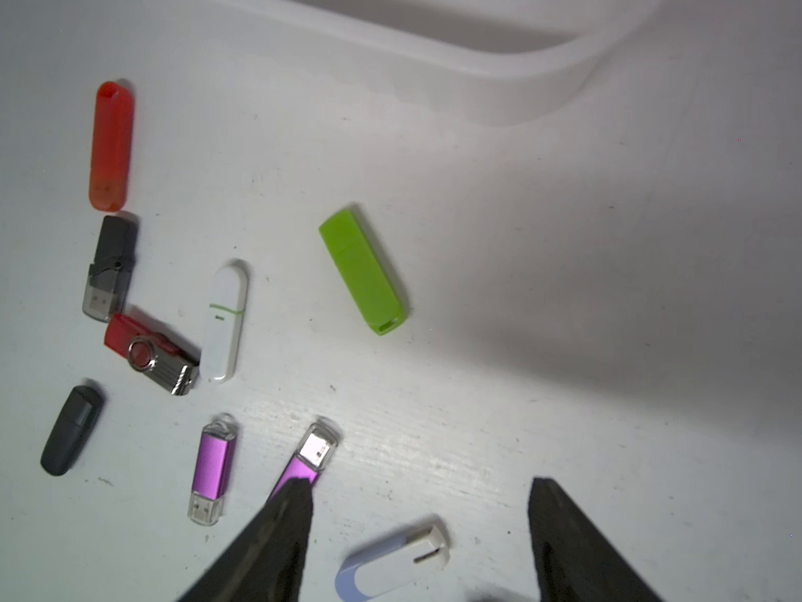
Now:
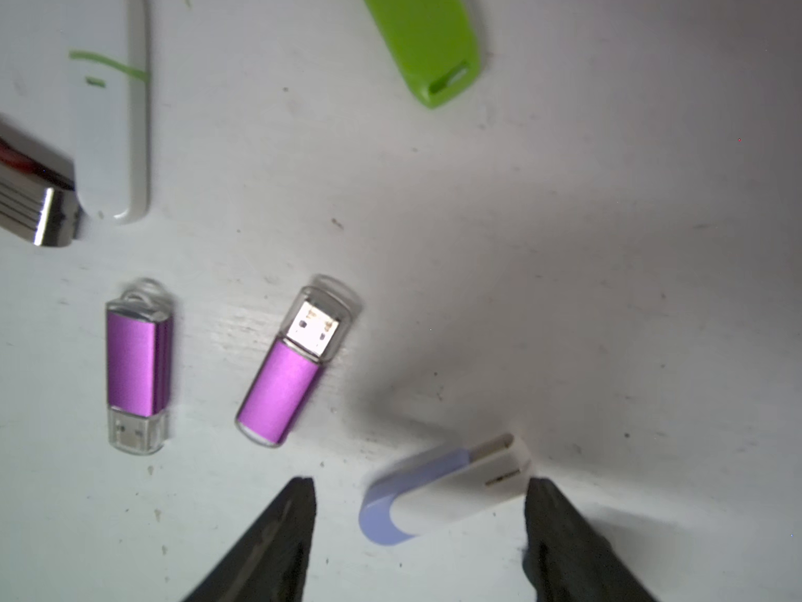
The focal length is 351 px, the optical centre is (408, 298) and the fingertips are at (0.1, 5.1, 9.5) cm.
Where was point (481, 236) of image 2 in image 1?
[411, 400]
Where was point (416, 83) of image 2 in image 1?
[372, 325]
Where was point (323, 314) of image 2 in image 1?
[321, 440]
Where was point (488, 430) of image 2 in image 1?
[419, 522]
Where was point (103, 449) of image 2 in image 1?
[183, 520]
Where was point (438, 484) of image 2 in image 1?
[387, 558]
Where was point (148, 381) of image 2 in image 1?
[217, 476]
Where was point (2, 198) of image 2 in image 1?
[161, 369]
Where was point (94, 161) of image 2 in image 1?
[211, 352]
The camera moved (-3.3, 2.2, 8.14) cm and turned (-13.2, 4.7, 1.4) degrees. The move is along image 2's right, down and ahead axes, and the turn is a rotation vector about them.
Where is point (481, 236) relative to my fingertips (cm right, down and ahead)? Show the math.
In image 1: (411, 400)
Lens distortion: small
With the camera's turn undone = (411, 400) rotated by (13.2, -4.7, -1.4) degrees = (384, 317)
Disparity in x = 384 - 481 = -97 px
Pixels from centre = 384 - 408 = -24 px
Depth = (focal length * move right - pixels from centre * move ahead) / disparity = (351 * (-3.3) - (-24) * 8.14) / (-97) = (-1158.3 - (-195.36)) / (-97) = -962.94 / (-97) = 9.9 cm
Right of the camera: about 2.1 cm
Down from the camera: about -1.6 cm
Offset = (right, down, depth) - fingertips = (2.1, -1.6, 9.9) - (0.1, 5.1, 9.5) = (2.0, -6.7, 0.4) cm
Between the fingers? no
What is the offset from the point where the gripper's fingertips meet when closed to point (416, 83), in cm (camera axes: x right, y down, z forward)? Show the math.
In image 1: (372, 325)
Lens distortion: small, but non-square pixels can throw off triangulation
Depth: about 8.2 cm
Right of the camera: about 0.2 cm
Down from the camera: about -4.7 cm
Offset = (right, down, depth) - fingertips = (0.2, -4.7, 8.2) - (0.1, 5.1, 9.5) = (0.1, -9.8, -1.3) cm
Between the fingers? no
